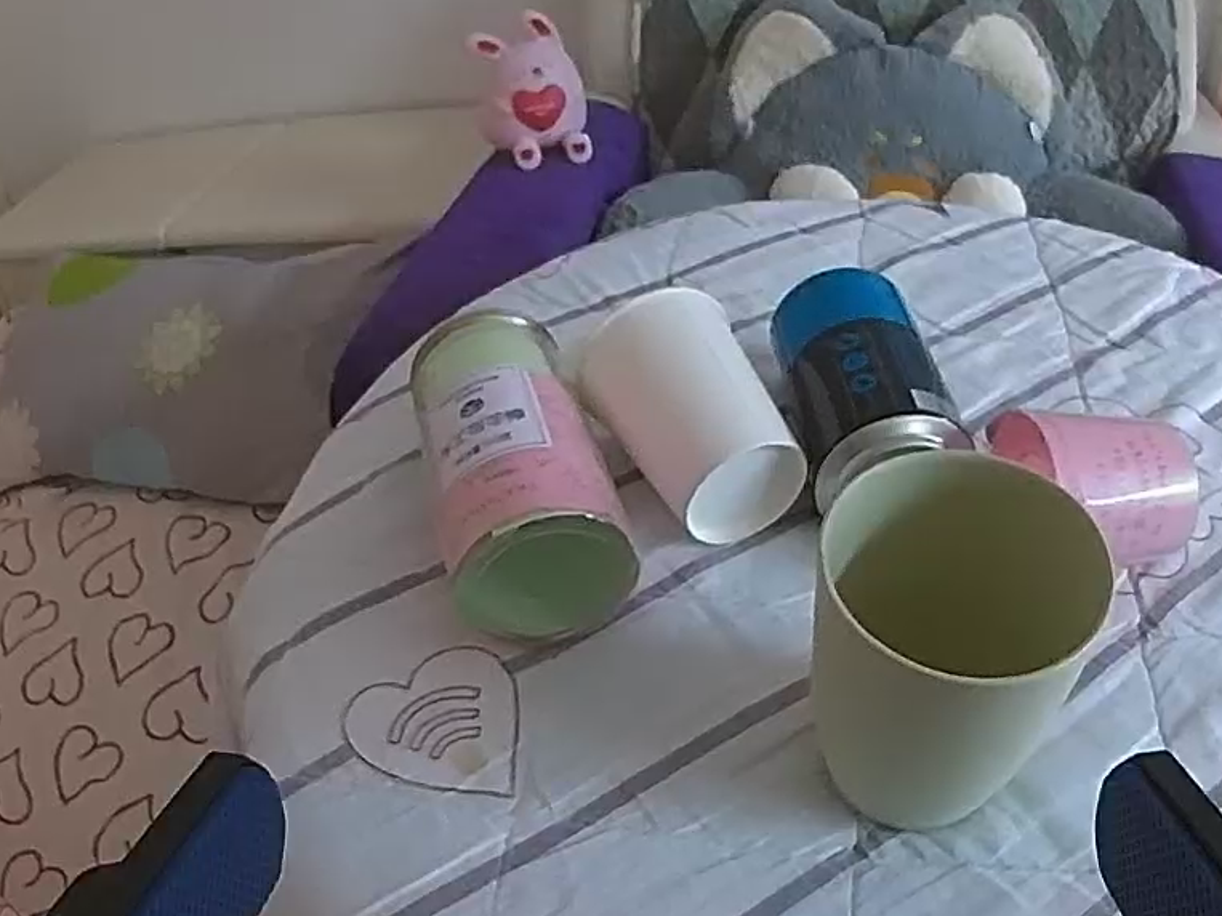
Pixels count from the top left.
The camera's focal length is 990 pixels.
Sweeping a ruler's edge bottom-to-top across the picture, which object does it meet first, the white paper cup located at (697,412) or the pale green cup located at (955,634)?
Answer:
The pale green cup.
To find the blue can located at (857,381) in the image after spotting the pink-and-green canister located at (511,474), should I look right or left?
Answer:
Right.
Which has fewer pixel columns between it and the image's right edge: the pink-and-green canister located at (511,474) or the blue can located at (857,381)?
Answer:
The blue can.
Would pulling the white paper cup located at (697,412) toward the pale green cup located at (955,634) mean dragging it to the left in the image?
Answer:
No.
Where, left or right, would the grey cat cushion located at (904,112) be in a top-bottom flipped copy of the picture?
Answer:
Right.
To set a sponge in the opposite half of the image from the pale green cup located at (955,634), should the robot put it in the right or left half?
Answer:
Left.
